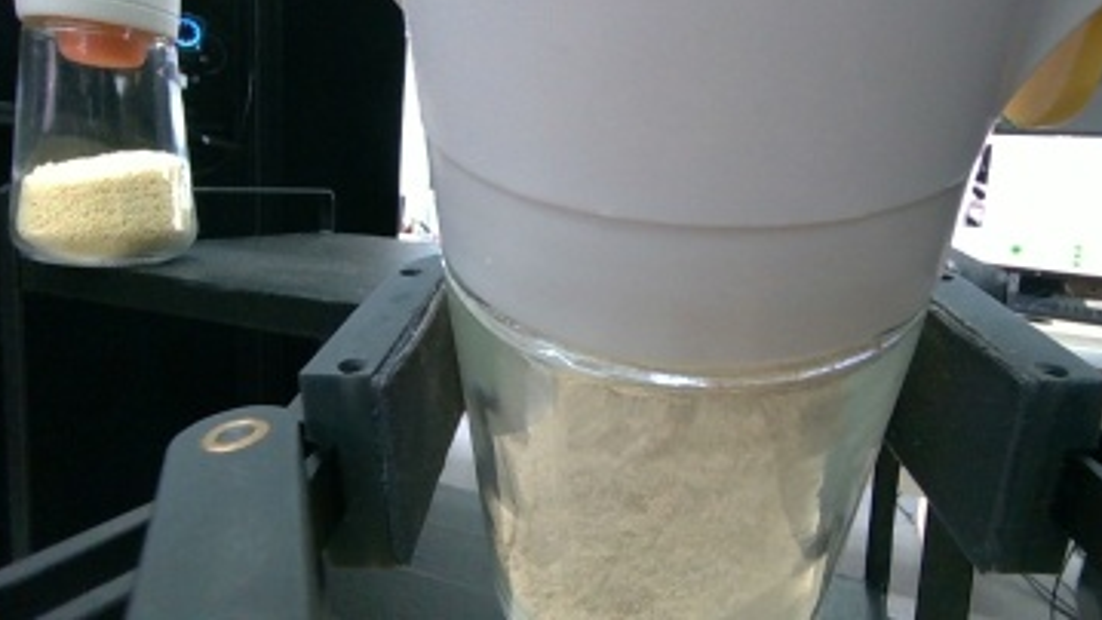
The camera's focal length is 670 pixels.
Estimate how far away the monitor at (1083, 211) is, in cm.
151.8
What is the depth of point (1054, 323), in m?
1.35
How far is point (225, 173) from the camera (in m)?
1.41
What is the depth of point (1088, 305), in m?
1.48
